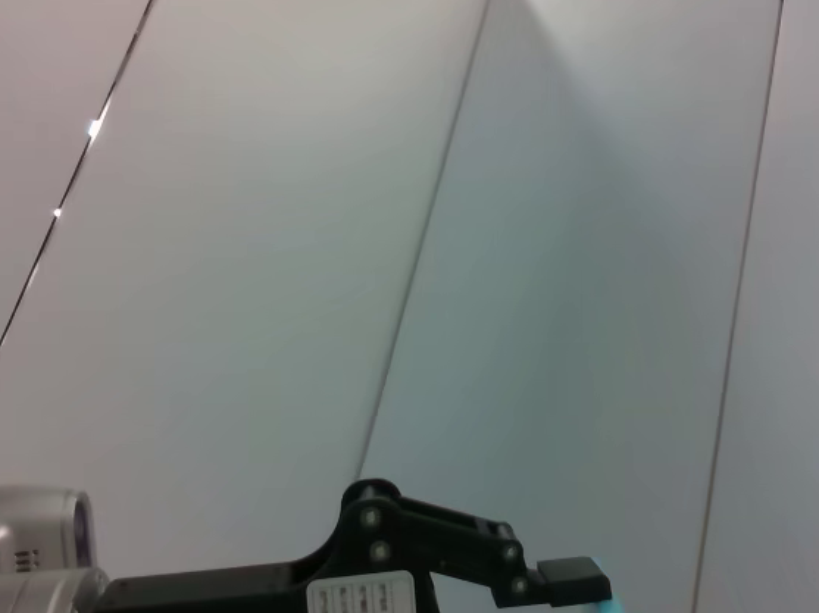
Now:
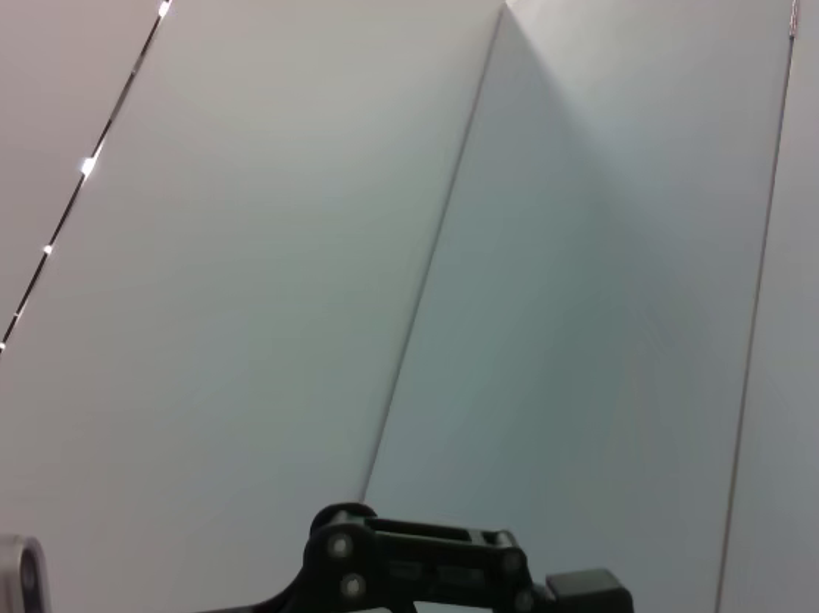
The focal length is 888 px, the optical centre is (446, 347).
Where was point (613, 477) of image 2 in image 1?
[604, 433]
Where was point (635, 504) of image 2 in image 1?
[624, 459]
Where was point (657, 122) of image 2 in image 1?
[650, 88]
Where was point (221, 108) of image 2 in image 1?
[222, 71]
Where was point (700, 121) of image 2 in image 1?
[692, 88]
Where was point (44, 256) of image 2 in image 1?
[53, 222]
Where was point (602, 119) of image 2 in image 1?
[596, 84]
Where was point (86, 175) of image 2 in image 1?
[91, 141]
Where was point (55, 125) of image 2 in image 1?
[61, 90]
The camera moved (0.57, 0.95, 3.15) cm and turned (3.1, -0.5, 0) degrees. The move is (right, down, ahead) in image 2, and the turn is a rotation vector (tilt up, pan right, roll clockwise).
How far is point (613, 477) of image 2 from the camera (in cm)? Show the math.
Match in image 1: (604, 433)
Lens distortion: small
Corrected for the turn = (604, 433) rotated by (-3.1, 0.5, 0) degrees = (613, 482)
Disparity in y = 482 − 477 = 5 px, too small to triangulate
Depth by eye ≈ 69.7 cm
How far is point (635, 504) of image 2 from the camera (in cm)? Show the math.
Match in image 1: (624, 459)
Lens distortion: small
Corrected for the turn = (624, 459) rotated by (-3.1, 0.5, 0) degrees = (634, 508)
Disparity in y = 508 − 504 = 4 px, too small to triangulate
Depth by eye ≈ 67.1 cm
